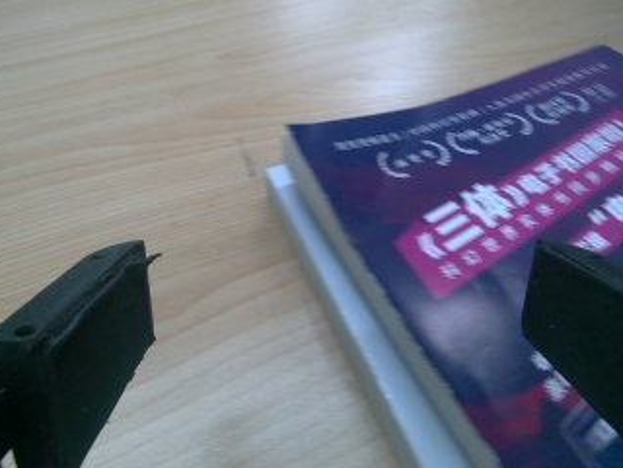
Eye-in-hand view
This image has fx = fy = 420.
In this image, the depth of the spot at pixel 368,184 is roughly 16 cm.
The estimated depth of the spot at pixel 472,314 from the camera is 13 cm.
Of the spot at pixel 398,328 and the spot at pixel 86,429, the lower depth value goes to the spot at pixel 86,429.
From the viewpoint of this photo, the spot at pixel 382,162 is 16 cm away.
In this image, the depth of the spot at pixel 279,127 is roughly 23 cm.
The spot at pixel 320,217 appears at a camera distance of 16 cm.
